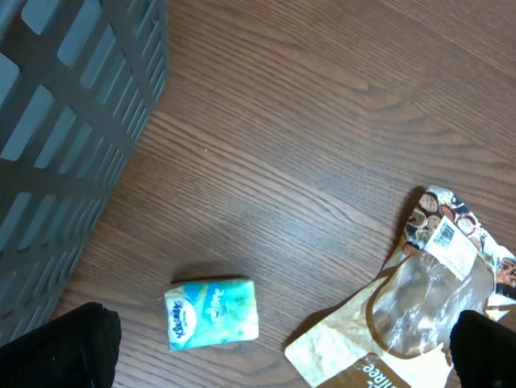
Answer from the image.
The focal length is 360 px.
(1) Suppose a toy car drives from the grey basket at (49, 66) straight to the photo's left side. Does it have to cross the middle of the photo?
Solution: no
(2) Would turning the camera to the right make the grey basket at (49, 66) drift toward the edge of the frame?
Solution: yes
(3) Is the gripper's right side, from the camera's view, the side facing the teal tissue pack?
Solution: no
